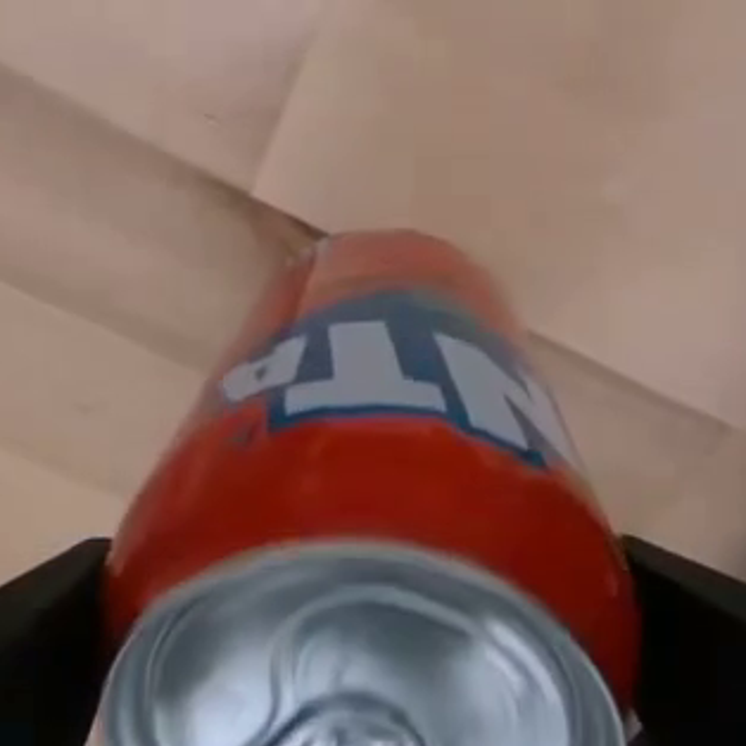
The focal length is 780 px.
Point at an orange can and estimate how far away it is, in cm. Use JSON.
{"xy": [369, 547], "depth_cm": 7.6}
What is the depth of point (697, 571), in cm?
9.2
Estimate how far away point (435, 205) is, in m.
0.171
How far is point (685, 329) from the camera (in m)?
0.175
